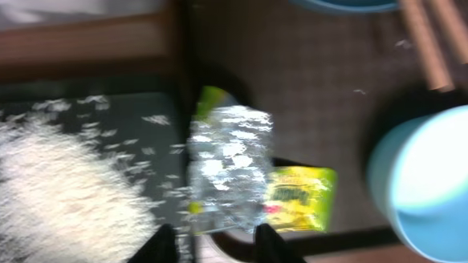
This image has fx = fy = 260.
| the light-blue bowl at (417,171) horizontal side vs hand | Right |
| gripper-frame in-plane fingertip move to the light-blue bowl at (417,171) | 18.5cm to the right, 5.3cm down |
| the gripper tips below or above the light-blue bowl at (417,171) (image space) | Below |
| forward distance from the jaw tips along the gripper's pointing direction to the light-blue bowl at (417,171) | 12.9cm |
